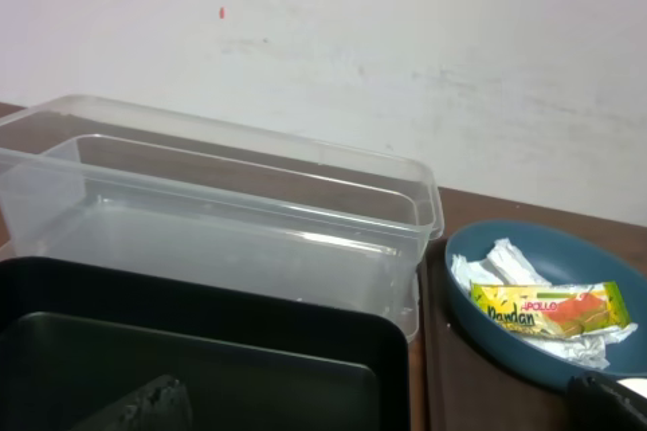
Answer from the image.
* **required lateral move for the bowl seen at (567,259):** right
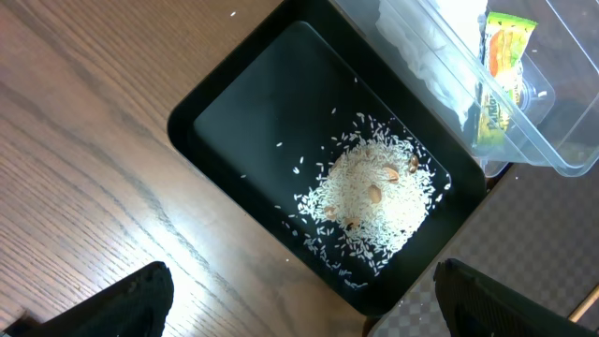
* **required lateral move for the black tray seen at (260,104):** left
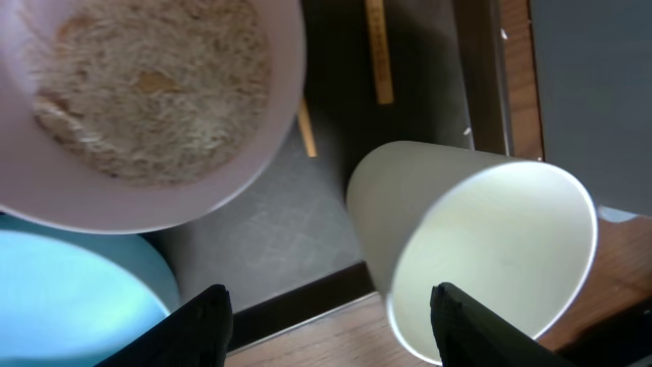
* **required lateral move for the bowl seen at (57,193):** left
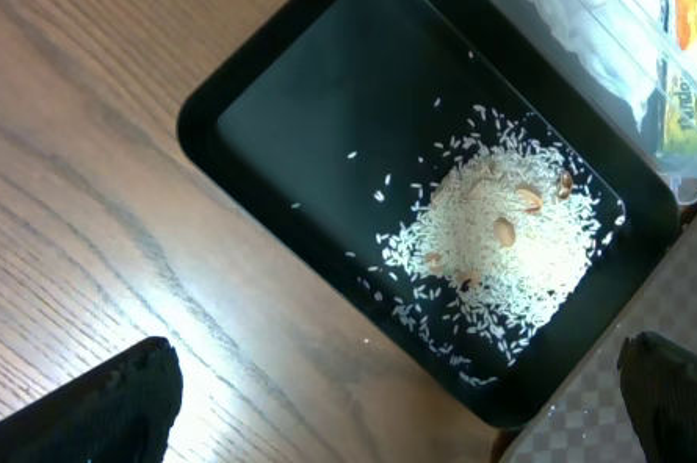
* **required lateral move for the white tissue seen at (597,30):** right
